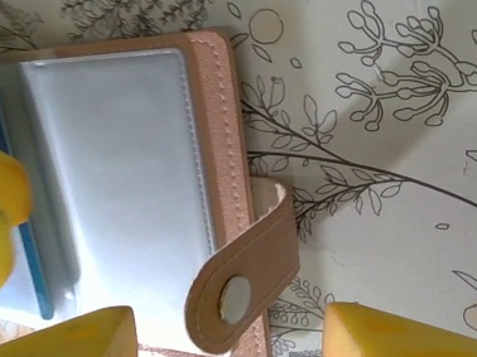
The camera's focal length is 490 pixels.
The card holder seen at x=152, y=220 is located 6cm from the end effector's fingertips.
